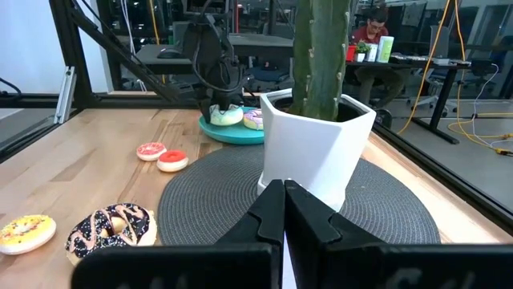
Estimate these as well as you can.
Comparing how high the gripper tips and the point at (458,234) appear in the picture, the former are higher.
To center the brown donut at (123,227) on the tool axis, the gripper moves 157 mm to the left and 126 mm down.
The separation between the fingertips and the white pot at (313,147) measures 191 mm.
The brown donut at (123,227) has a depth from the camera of 280 mm.
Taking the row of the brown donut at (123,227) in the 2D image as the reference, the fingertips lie above it.
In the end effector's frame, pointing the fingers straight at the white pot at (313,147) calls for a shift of 50 mm to the right and 49 mm down.
